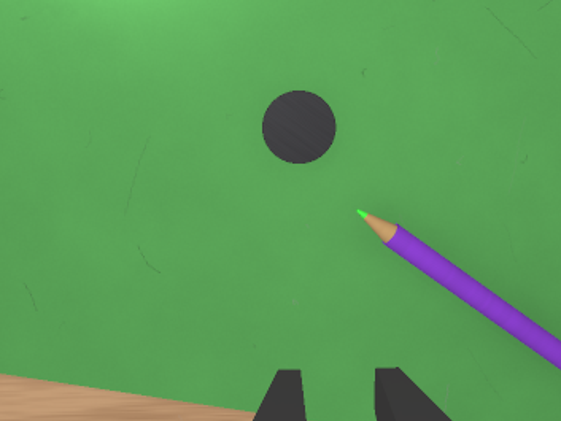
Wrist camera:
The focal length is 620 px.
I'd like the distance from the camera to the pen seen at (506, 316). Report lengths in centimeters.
That's 19.7 cm.
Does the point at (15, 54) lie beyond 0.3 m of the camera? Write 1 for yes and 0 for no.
0
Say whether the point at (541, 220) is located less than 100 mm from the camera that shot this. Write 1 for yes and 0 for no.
0
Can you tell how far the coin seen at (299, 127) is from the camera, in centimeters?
Roughly 18.6 cm from the viewpoint.
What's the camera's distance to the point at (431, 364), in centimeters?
The point at (431, 364) sits about 21.1 cm away.
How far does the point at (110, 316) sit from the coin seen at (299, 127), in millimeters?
Roughly 88 mm in a straight line.
